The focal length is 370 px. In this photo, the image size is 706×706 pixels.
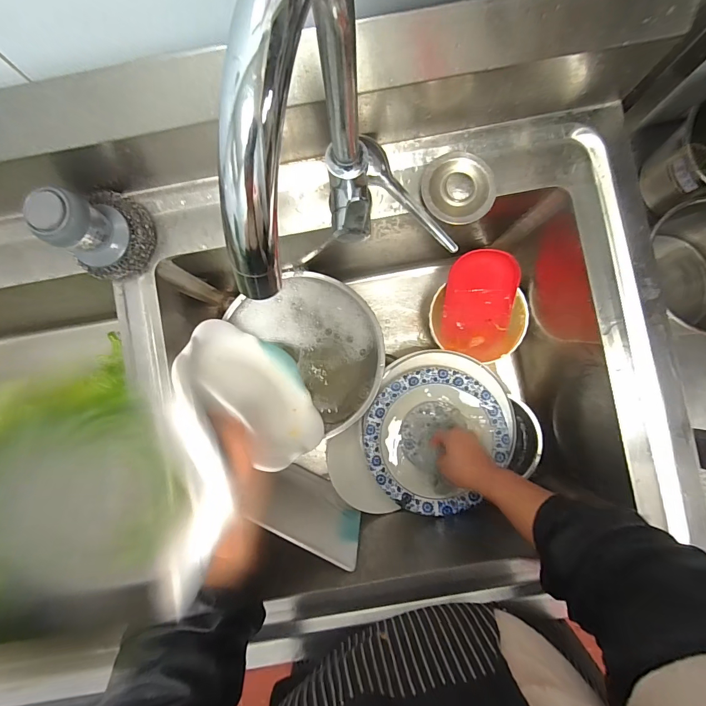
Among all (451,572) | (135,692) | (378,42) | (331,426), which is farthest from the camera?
(331,426)

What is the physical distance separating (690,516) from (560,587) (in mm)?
194

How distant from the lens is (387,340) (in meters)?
0.676

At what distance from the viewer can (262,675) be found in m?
0.366

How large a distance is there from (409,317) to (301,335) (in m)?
0.209

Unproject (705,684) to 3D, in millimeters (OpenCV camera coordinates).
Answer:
(185, 174, 196)

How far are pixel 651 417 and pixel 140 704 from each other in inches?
21.08

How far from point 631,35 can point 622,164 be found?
4.94 inches

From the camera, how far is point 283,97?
0.139 metres

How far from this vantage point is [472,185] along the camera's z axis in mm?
423

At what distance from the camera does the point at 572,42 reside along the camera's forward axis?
1.099 ft

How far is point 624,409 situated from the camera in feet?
1.368

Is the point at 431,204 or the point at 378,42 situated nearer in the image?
the point at 378,42

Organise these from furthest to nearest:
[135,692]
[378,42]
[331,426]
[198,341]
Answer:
[331,426]
[198,341]
[378,42]
[135,692]

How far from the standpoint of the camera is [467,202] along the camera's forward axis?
0.427m

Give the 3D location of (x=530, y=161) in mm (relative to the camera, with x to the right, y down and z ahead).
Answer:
(207, -224, 435)

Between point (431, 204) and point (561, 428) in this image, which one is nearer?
point (431, 204)

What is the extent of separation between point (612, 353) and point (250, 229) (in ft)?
1.409

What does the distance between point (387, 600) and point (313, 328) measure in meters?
0.374

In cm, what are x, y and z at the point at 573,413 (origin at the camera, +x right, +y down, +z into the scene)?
(33.9, 9.3, 57.4)

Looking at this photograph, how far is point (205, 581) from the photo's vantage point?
30.8cm

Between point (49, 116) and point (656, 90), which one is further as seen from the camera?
point (656, 90)

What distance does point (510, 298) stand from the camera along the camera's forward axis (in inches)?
23.26
